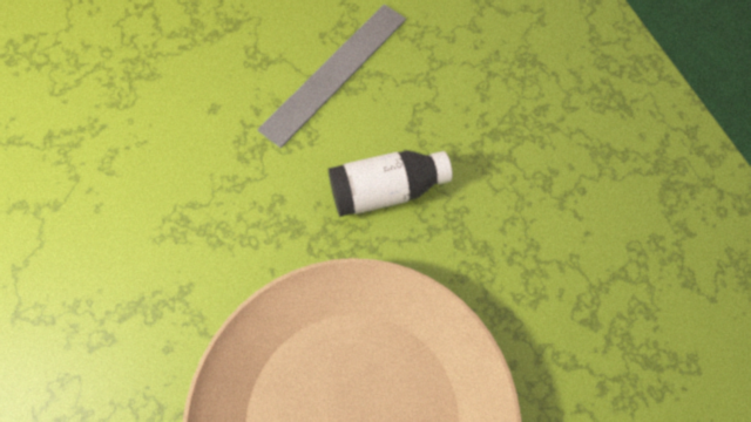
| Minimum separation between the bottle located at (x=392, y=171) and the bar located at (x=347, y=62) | 6.4 centimetres |
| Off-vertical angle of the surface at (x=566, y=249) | 90° |
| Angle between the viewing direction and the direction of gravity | 21° |
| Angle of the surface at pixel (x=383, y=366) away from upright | 90° |
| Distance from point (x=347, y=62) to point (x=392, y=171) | 16.4 centimetres |
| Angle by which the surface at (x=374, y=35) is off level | 0° |
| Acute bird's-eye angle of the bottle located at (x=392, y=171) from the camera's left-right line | 15° |
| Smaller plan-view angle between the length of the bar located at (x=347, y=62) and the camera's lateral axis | 52° |
